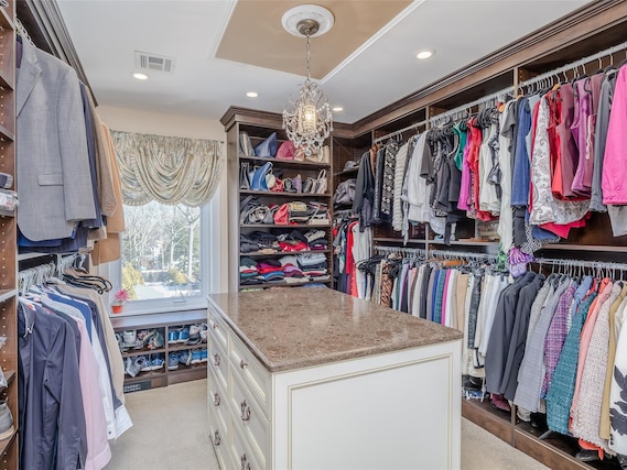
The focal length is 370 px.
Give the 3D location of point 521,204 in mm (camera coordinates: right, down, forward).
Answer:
(1148, -170, 2048)

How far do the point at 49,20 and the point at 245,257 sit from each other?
232cm

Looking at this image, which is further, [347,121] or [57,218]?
[347,121]

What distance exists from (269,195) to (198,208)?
76 cm

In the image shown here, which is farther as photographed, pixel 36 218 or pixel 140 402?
pixel 140 402

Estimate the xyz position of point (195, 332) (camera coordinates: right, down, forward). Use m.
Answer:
(-1.06, 0.88, 3.31)

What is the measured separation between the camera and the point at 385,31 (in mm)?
2143

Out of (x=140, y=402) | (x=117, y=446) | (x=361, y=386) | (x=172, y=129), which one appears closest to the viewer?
(x=361, y=386)

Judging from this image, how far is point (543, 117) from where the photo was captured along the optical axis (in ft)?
6.52

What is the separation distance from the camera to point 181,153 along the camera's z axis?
358cm

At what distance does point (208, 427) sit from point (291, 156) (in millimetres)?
2524

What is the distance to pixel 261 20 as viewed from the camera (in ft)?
6.71

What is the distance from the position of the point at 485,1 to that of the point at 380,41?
598 millimetres

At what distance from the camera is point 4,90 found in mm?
1310

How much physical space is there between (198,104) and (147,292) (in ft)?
6.20

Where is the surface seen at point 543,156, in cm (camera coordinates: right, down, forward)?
(122, -41, 196)

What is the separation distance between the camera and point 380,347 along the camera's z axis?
1.29 m

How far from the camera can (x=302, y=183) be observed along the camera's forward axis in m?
4.02

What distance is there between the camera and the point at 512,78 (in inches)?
97.0

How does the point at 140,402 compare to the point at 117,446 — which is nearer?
the point at 117,446

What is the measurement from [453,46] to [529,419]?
233cm

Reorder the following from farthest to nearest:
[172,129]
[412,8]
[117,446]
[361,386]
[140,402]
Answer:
[172,129] > [140,402] > [117,446] > [412,8] > [361,386]

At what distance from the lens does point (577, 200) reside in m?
1.94
